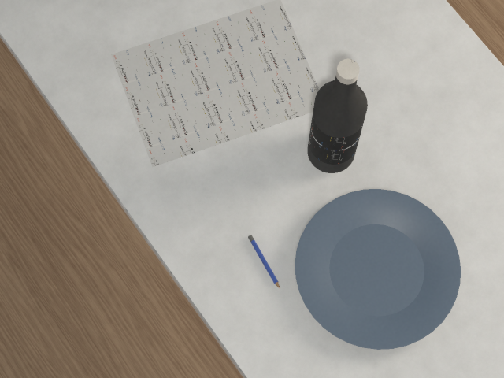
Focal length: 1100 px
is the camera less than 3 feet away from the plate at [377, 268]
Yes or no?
no
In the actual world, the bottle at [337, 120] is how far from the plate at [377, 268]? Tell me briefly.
0.9 feet or so.
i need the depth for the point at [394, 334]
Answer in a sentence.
It's about 5.4 feet away.
